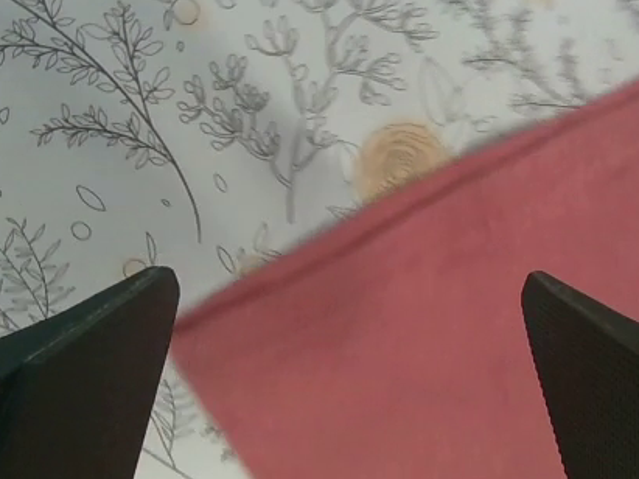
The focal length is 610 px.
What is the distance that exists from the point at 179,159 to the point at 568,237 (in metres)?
0.161

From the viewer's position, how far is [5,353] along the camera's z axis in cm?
9.4

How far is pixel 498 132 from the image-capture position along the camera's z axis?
0.776ft

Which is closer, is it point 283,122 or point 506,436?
point 283,122

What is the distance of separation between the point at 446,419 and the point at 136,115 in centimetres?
17.0

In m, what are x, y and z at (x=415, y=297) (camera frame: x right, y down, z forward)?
(0.038, 0.023, 0.240)

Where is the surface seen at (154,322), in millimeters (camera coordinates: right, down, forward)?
(-36, 18, 138)

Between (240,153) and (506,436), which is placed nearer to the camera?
(240,153)

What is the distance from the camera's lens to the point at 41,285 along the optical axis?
207 millimetres

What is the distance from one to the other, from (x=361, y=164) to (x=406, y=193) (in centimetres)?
2.1

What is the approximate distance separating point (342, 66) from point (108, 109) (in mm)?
82

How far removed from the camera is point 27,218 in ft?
0.663

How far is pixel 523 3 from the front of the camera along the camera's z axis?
0.753 ft

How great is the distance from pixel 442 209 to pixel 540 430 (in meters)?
0.111

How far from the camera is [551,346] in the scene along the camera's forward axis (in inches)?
4.99

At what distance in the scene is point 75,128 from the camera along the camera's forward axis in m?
0.201

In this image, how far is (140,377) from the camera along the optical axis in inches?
5.12

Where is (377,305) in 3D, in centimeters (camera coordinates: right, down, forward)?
(2.2, 2.5, 23.6)

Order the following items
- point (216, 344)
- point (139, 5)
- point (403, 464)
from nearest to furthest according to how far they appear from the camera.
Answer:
point (139, 5), point (216, 344), point (403, 464)

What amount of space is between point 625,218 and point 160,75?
7.85 inches

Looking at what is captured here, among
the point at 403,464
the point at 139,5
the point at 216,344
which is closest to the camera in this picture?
the point at 139,5

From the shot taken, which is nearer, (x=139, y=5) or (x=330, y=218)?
(x=139, y=5)

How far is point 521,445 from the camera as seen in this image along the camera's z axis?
26.5 cm
